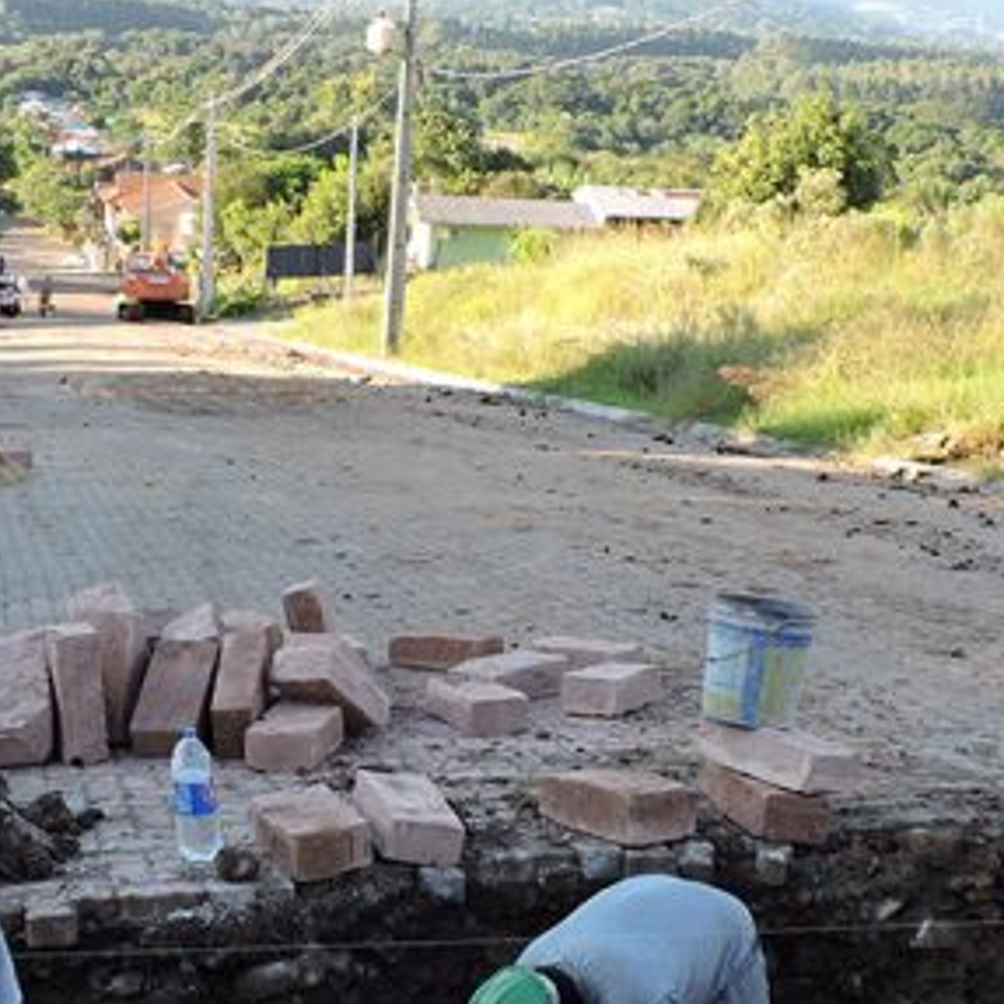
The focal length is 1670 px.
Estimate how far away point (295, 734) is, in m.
6.121
